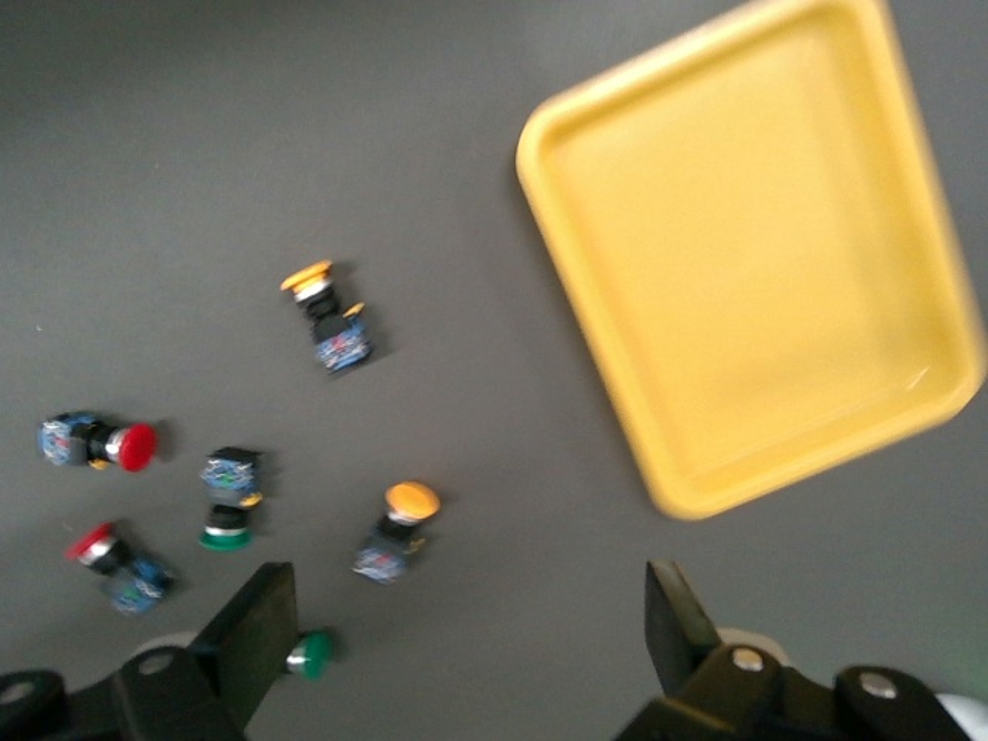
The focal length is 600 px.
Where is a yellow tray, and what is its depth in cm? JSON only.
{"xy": [732, 192], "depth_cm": 44.7}
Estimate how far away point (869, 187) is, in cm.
44.5
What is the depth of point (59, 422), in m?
0.48
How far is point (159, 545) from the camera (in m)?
0.52
